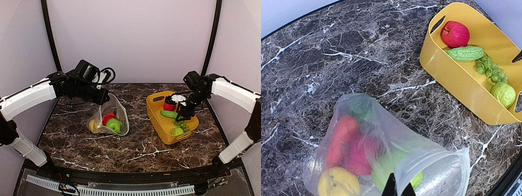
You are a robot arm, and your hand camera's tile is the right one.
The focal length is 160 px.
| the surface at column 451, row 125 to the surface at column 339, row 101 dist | 0.262 m |
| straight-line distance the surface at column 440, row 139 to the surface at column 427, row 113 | 0.068 m |
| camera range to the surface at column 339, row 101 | 0.337 m |
